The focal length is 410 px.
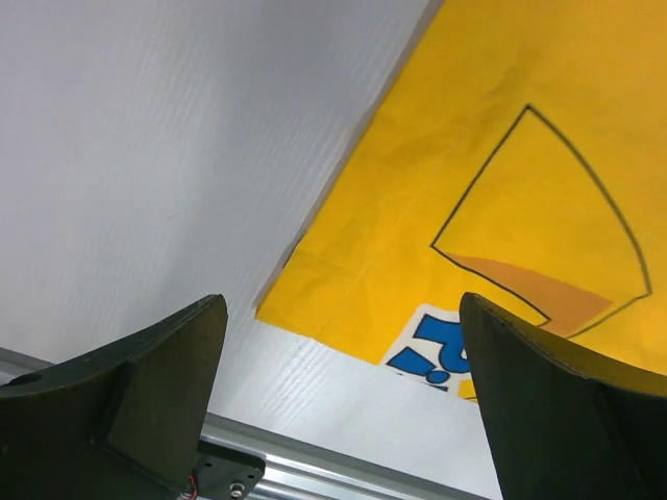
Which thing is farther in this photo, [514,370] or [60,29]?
[60,29]

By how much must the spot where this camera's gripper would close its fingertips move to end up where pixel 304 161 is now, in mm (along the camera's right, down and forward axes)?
(-19, -66, 66)

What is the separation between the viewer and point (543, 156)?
213 mm

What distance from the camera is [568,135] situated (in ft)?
0.681

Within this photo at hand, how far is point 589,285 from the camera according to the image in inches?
10.30

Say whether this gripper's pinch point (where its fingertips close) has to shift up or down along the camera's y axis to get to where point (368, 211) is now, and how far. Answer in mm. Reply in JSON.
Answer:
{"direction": "up", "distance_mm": 41}

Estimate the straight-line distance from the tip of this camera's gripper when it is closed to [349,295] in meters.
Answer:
0.115

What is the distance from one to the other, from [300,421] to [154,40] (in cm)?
28.9

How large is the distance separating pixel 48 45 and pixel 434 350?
0.283 metres

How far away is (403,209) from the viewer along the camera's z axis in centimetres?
23.0

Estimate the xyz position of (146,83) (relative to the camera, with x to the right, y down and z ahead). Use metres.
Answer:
(-0.093, -0.080, 0.194)

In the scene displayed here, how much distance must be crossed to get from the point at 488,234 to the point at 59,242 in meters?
0.255

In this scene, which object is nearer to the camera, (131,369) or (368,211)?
(131,369)

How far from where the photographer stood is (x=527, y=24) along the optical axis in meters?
0.180

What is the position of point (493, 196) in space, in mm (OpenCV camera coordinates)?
(86, -30, 225)

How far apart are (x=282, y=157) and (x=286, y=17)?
0.065m

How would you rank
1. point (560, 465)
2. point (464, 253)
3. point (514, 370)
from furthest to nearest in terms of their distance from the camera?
point (464, 253) > point (514, 370) > point (560, 465)

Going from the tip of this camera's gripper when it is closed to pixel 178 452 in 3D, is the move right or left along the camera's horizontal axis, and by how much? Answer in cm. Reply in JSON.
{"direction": "left", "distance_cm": 4.3}

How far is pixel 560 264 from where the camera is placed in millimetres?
252

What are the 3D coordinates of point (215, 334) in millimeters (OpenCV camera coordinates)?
(-42, 28, 137)

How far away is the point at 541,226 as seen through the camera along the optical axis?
0.237 metres

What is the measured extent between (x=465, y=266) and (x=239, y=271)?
5.52 inches

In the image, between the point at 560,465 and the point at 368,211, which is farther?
the point at 368,211

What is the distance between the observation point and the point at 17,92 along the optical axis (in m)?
0.195

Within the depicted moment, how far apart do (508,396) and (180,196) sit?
0.628 ft

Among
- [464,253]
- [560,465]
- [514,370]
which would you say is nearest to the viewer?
[560,465]

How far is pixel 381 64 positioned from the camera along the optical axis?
19.0cm
